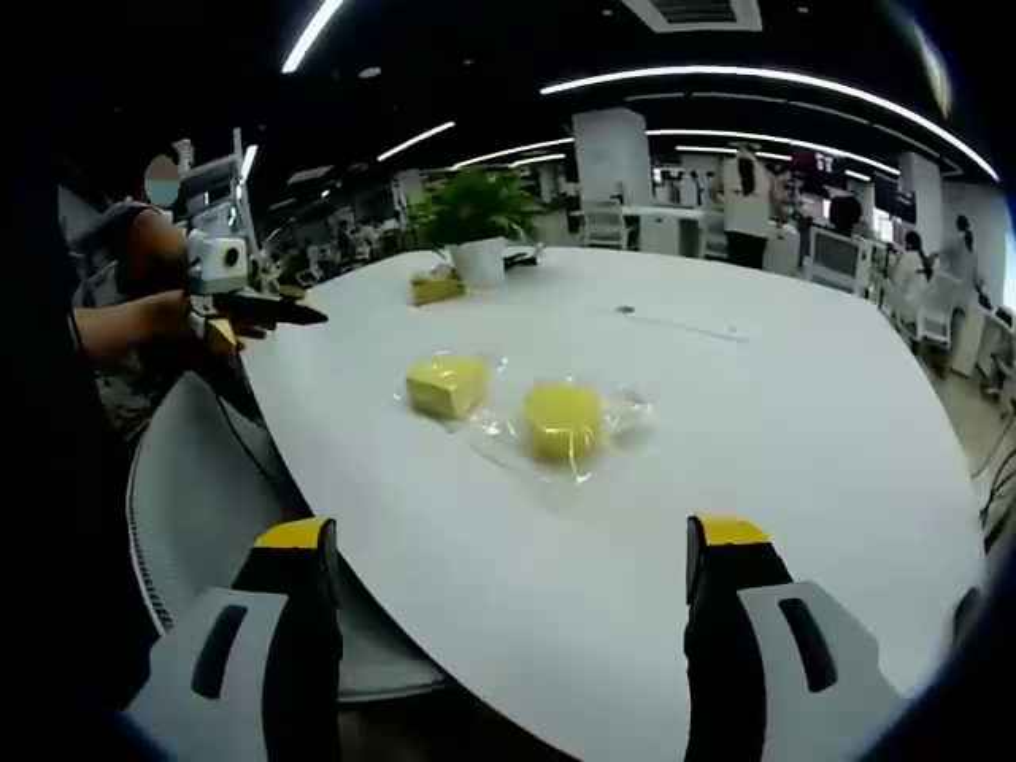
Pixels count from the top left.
<question>What's the yellow silicone block at (562, 411)'s width?</question>
<answer>2.8 inches</answer>
<question>Give an estimate of the distance between the potted plant at (478, 210) and the yellow silicone block at (562, 411).</question>
<answer>25.5 inches</answer>
<question>At what distance from the camera does the yellow silicone block at (562, 411) appear?</question>
<answer>12.3 inches</answer>
<question>Range to the potted plant?</question>
<answer>30.1 inches</answer>
